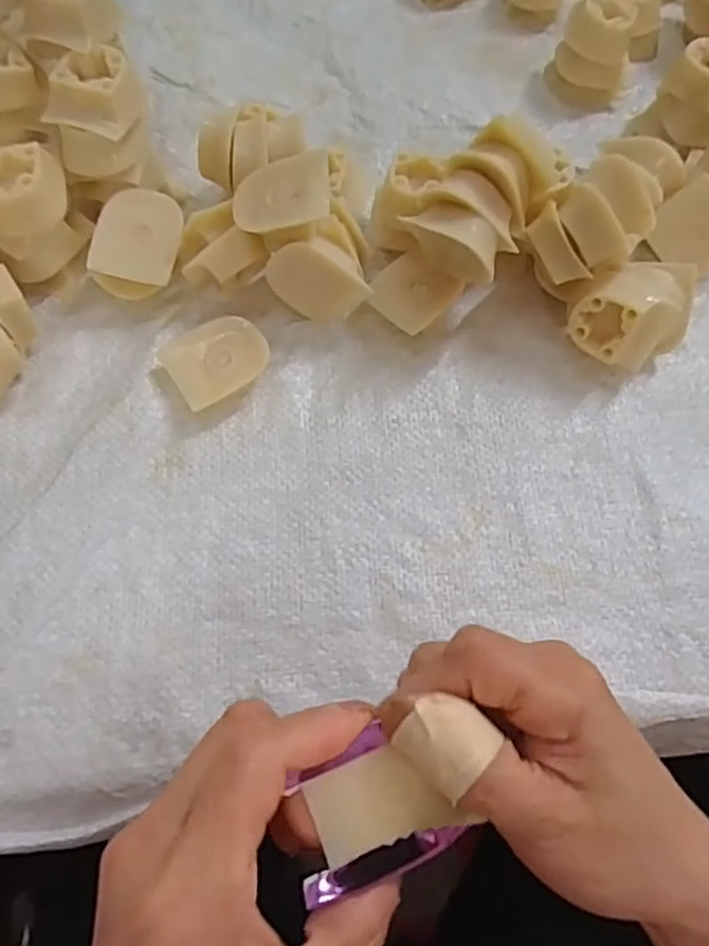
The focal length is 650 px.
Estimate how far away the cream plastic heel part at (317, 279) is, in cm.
31.8
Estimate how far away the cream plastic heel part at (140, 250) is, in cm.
33.0
